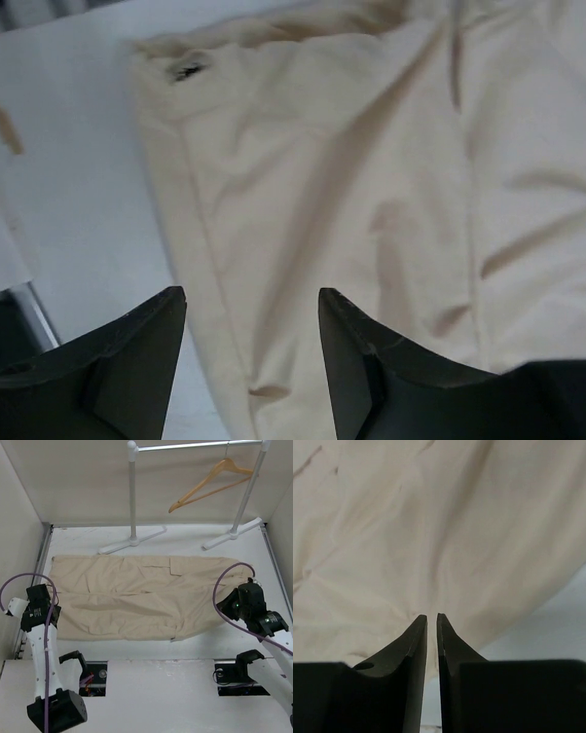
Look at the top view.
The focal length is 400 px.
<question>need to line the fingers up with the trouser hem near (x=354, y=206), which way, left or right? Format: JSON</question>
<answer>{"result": "right"}</answer>
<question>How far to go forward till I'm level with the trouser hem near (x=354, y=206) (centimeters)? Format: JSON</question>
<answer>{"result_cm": 11.4}</answer>
